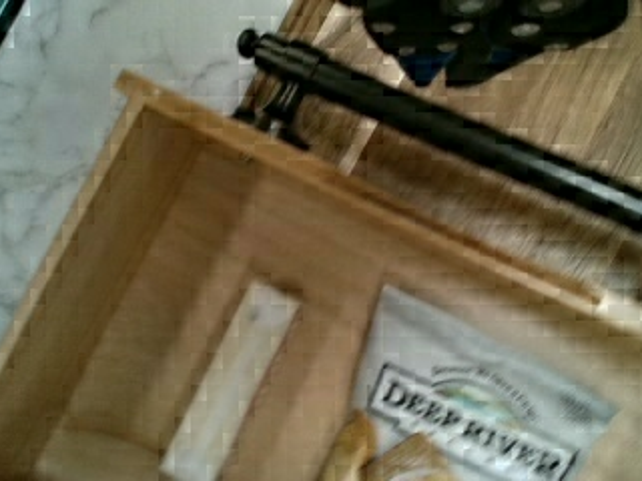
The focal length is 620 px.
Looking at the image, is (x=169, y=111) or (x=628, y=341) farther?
(x=628, y=341)

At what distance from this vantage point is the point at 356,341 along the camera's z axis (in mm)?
365

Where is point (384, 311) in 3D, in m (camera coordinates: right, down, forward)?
(0.036, 0.040, 0.350)

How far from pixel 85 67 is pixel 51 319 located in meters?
0.21

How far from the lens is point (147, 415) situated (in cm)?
38.1

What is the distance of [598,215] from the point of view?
300 millimetres

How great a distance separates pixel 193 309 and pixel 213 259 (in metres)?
0.03

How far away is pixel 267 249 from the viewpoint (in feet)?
1.25

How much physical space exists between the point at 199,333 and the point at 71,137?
18.0 centimetres

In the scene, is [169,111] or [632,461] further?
[632,461]

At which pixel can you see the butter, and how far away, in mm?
(231, 381), 343 mm

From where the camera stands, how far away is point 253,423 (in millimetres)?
370

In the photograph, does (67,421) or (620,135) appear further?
(67,421)

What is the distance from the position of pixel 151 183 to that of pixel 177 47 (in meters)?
0.13

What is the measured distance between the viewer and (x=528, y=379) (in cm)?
32.7

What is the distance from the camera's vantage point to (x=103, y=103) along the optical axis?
17.51 inches

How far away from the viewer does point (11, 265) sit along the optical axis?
0.44 metres

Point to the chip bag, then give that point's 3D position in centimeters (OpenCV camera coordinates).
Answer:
(476, 421), at (7.9, 9.3, 31.7)

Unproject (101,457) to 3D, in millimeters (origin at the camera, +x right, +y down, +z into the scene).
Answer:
(-135, 133, 382)
